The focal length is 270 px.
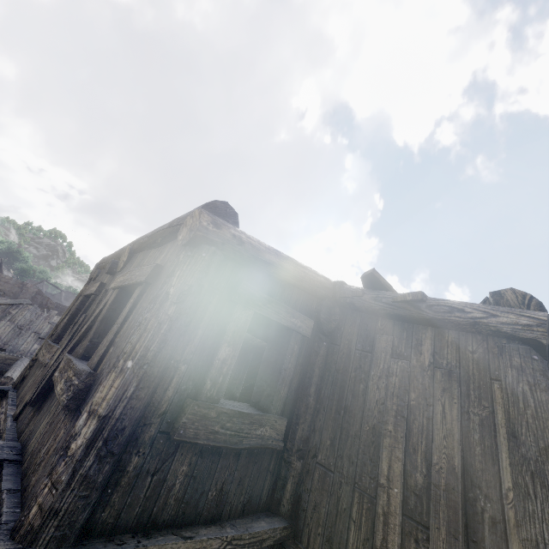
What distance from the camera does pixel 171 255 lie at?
2959 mm

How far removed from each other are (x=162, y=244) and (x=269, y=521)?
3263 millimetres

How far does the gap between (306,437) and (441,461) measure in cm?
143

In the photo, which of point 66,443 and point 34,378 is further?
point 34,378

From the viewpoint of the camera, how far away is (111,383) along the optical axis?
6.82ft

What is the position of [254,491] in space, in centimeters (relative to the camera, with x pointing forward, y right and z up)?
(280, -21, -222)

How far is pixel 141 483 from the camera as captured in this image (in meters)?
2.07

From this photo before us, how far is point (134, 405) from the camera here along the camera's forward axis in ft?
6.73

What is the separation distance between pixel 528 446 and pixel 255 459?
7.72 ft

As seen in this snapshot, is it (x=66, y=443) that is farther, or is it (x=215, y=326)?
(x=215, y=326)

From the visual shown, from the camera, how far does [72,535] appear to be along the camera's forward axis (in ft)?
5.68

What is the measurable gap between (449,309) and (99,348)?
142 inches

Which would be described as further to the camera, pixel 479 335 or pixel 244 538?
pixel 479 335

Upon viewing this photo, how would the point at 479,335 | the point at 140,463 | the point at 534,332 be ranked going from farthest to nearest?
the point at 479,335 > the point at 534,332 > the point at 140,463

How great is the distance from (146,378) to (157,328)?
39cm

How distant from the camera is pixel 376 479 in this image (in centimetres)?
261

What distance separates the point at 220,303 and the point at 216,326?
23cm

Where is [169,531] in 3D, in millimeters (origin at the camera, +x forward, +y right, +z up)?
(2125, -813, -1989)

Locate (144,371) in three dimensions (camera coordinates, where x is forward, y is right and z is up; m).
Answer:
(2.13, -1.01, -0.75)

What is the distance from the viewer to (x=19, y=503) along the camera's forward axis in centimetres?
204

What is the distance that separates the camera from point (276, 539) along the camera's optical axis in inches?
104

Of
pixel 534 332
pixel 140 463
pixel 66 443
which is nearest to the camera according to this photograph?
pixel 66 443

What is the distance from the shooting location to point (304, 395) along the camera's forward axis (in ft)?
11.4
